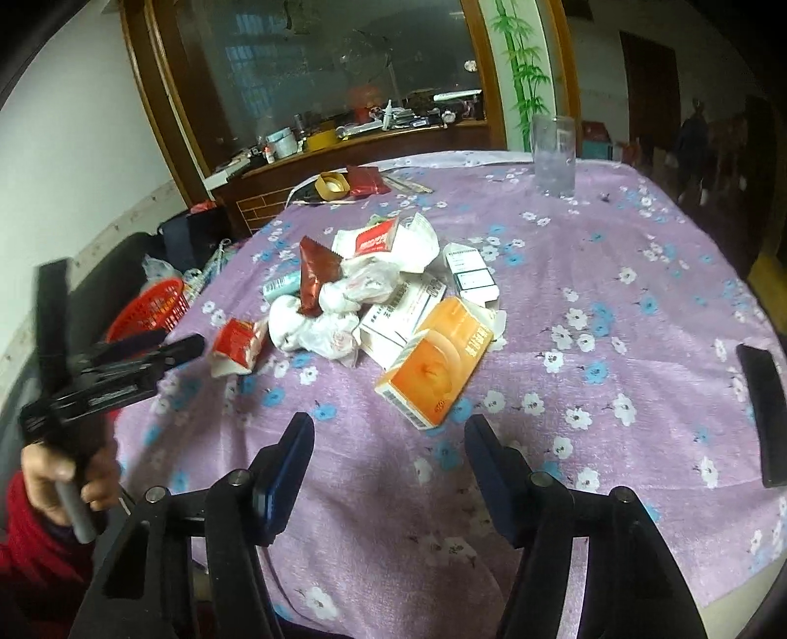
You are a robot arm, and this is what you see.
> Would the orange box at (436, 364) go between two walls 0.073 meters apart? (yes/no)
yes
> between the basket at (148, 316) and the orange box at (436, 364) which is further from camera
the basket
